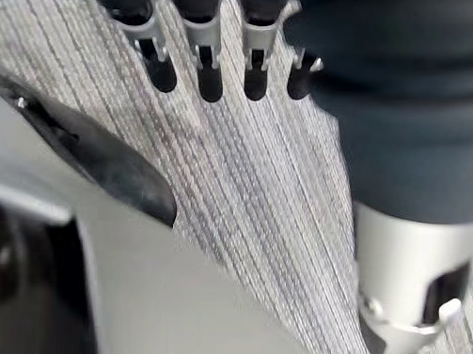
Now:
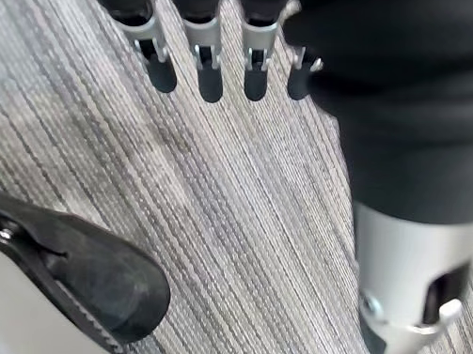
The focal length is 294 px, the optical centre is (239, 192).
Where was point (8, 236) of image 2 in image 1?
[23, 106]
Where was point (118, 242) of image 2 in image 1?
[129, 150]
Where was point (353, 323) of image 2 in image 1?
hidden
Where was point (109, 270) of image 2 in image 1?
[116, 167]
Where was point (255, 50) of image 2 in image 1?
on the gripper
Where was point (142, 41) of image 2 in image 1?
on the gripper
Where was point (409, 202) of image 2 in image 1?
on the gripper
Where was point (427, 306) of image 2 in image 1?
on the gripper
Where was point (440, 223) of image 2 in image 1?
on the gripper
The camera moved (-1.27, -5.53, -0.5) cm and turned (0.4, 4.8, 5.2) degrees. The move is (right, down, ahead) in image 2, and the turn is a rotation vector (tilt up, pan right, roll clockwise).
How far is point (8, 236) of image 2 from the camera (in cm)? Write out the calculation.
Same point in image 1: (23, 106)
Lens distortion: small
Without the rotation = (23, 106) rotated by (-0.4, -4.8, -5.2) degrees = (-25, 125)
Disparity in y = 125 − 236 = -111 px
Pixels from centre = 125 − 192 = -67 px
Depth = (focal length × move down − pixels from centre × move ahead) ÷ disparity = (294 × (-5.53) − (-67) × (-0.5)) ÷ (-111) = (-1625.82 − 33.5) ÷ (-111) = -1659.32 ÷ (-111) = 14.9 cm
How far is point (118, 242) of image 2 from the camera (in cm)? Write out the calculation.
Same point in image 1: (129, 150)
Lens distortion: small
Without the rotation = (129, 150) rotated by (-0.4, -4.8, -5.2) degrees = (97, 162)
Disparity in y = 162 − 242 = -80 px
Pixels from centre = 162 − 192 = -30 px
Depth = (focal length × move down − pixels from centre × move ahead) ÷ disparity = (294 × (-5.53) − (-30) × (-0.5)) ÷ (-80) = (-1625.82 − 15) ÷ (-80) = -1640.82 ÷ (-80) = 20.5 cm
